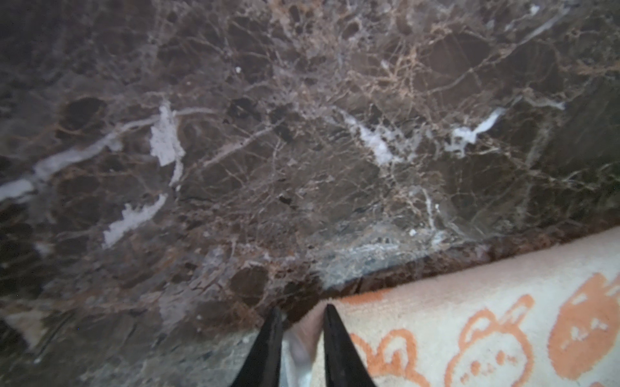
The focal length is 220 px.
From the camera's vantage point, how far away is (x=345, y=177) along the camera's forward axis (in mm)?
95

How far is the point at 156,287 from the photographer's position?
89 millimetres

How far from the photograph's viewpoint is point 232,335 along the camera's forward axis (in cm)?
9.6

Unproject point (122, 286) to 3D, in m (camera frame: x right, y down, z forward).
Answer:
(-0.072, 0.035, 0.087)

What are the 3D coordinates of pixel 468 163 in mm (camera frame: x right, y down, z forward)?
(79, -13, 102)

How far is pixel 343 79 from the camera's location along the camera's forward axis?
0.294 feet

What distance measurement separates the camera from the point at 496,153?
10.4cm

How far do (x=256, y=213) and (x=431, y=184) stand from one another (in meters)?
0.081

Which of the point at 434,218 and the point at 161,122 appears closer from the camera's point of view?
the point at 161,122

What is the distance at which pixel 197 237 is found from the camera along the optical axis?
0.089 metres

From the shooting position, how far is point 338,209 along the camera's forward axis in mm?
96

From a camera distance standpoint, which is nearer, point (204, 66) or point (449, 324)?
point (204, 66)

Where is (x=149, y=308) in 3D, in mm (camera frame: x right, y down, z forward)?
(-63, 45, 90)

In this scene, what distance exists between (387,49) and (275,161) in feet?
0.210

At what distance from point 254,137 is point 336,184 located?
0.039 m

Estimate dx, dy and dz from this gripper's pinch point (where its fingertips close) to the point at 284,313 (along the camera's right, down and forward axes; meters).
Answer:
(-0.007, 0.000, 0.004)

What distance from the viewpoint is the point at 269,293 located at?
9.6 cm

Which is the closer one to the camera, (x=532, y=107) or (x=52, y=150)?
(x=52, y=150)

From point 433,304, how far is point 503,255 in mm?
47

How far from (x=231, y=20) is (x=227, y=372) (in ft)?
0.452

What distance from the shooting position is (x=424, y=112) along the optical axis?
9.6cm

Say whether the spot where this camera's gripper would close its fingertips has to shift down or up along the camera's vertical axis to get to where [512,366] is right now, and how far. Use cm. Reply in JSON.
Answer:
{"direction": "down", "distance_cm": 3.3}

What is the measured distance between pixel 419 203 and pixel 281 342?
8.2cm

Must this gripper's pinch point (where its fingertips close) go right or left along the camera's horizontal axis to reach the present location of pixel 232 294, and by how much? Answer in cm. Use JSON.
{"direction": "left", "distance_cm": 2.9}

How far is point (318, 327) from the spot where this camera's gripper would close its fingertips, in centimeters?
0.9
